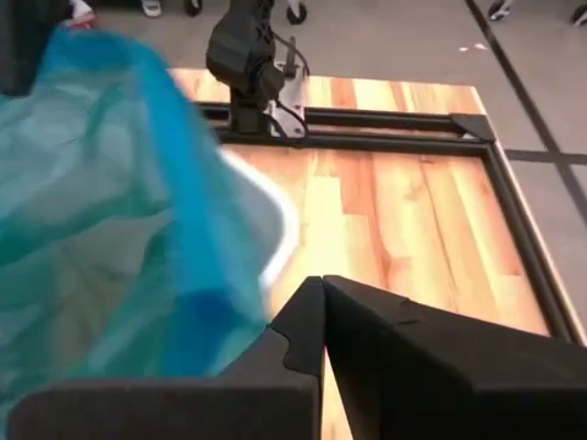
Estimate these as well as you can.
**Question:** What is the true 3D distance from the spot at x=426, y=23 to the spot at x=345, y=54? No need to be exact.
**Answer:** roughly 26 in

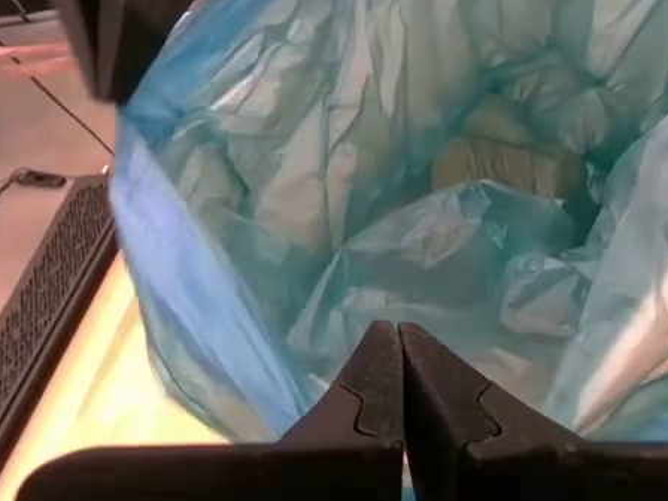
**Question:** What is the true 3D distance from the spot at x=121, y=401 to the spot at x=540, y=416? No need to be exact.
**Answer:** roughly 20 in

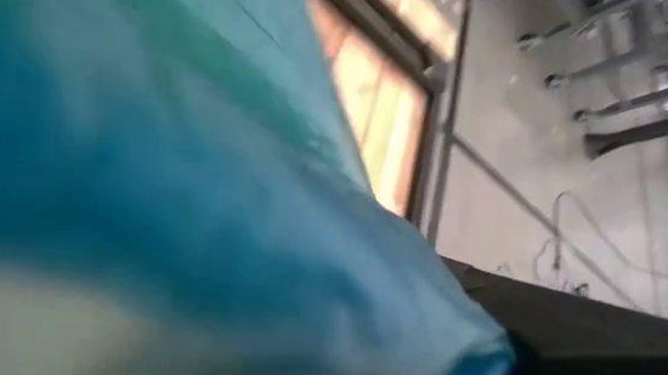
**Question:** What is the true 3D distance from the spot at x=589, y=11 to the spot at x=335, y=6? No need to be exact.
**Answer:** roughly 122 in

